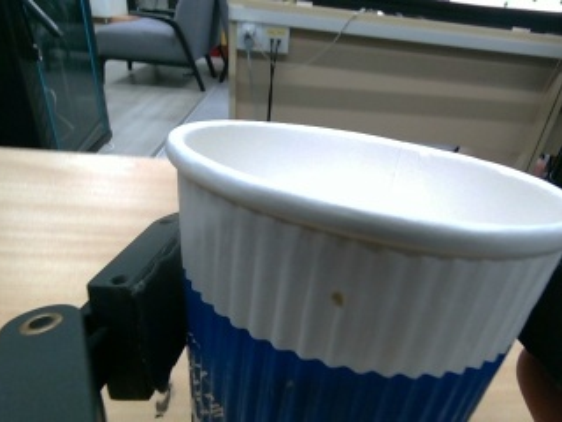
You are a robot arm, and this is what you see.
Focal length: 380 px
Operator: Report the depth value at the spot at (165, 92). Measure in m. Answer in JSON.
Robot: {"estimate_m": 2.984}
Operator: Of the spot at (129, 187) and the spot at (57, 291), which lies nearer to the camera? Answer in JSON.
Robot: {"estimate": "spot at (57, 291)"}
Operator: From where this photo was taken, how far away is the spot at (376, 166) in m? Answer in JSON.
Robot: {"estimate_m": 0.129}
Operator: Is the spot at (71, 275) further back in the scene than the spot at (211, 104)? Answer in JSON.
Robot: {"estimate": false}
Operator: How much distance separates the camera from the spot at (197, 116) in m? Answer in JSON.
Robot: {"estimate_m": 2.548}
